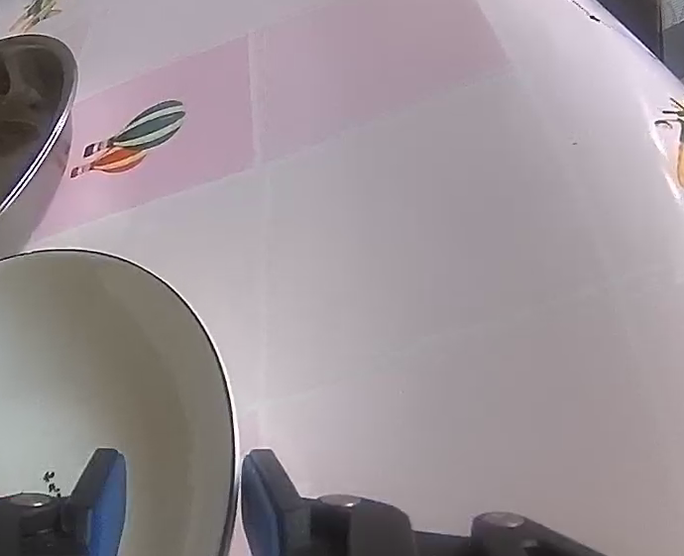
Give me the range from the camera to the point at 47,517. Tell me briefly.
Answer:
Roughly 0.089m.
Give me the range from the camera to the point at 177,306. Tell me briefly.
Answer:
Roughly 0.165m.
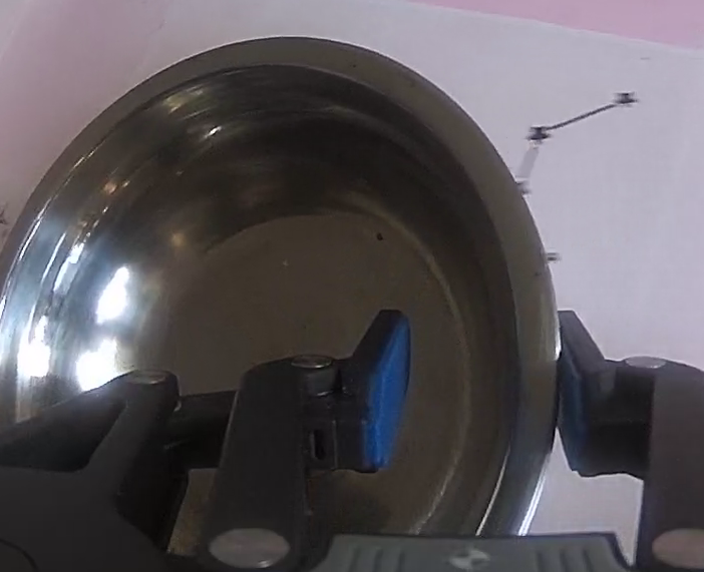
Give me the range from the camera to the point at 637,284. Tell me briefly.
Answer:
Roughly 0.178m.
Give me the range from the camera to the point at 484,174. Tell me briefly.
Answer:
Roughly 0.136m.
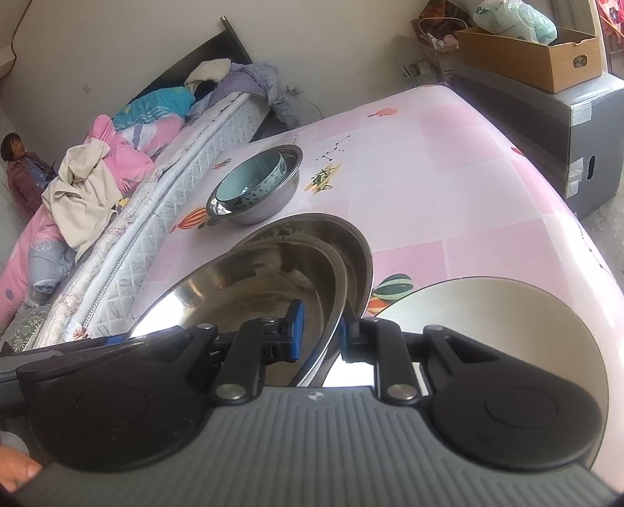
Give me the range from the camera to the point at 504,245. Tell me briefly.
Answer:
Roughly 0.217m.
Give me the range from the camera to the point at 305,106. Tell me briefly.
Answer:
Roughly 1.845m.
